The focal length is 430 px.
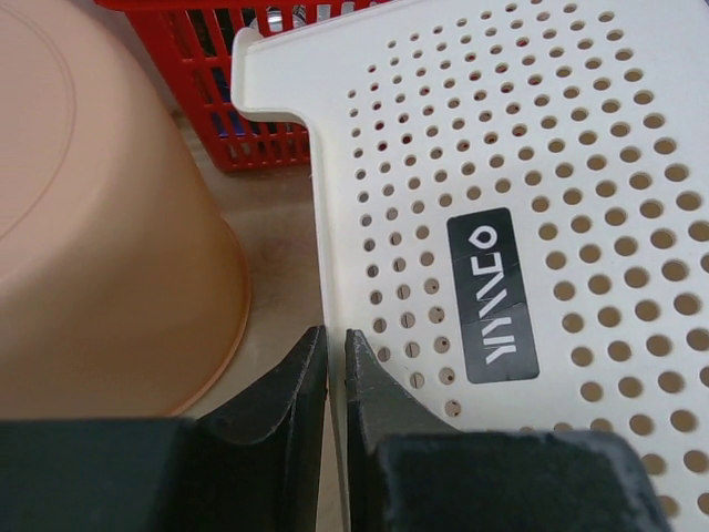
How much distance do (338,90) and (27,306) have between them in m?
0.14

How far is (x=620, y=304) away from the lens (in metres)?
0.12

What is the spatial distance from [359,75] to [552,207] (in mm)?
93

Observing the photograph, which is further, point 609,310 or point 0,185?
point 0,185

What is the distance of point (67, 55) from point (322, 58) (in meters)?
0.10

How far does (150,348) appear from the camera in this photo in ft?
0.78

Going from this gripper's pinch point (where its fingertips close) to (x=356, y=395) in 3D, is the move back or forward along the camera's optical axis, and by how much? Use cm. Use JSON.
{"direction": "back", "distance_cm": 5.9}

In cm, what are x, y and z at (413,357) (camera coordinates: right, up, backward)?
(1.7, -2.8, -13.9)

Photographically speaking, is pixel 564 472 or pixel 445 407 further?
pixel 445 407

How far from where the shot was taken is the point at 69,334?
0.17m

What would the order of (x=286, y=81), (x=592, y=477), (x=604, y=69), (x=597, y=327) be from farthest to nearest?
(x=286, y=81), (x=604, y=69), (x=597, y=327), (x=592, y=477)

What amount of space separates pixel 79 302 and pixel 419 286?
131 mm

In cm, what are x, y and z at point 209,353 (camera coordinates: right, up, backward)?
(-11.6, -6.4, -32.9)

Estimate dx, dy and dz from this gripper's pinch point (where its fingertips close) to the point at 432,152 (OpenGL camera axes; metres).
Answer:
(0.035, 0.068, -0.012)

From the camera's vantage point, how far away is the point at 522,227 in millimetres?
140

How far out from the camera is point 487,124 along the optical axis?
15.5 centimetres

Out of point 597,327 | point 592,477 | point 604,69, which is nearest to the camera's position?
point 592,477

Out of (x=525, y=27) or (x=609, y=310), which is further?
(x=525, y=27)

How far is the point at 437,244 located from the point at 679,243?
7.1cm

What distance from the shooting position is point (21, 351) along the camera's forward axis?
15.9cm

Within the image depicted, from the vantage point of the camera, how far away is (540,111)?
0.15 m

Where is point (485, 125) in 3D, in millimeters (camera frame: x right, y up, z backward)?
(45, 52, -155)

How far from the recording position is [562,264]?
13.4 centimetres

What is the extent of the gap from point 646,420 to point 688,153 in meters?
0.08

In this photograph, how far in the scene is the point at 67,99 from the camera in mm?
170

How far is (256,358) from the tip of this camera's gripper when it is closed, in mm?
256

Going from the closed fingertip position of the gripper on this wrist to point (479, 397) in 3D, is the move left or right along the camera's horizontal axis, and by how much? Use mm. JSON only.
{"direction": "right", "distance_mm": 43}
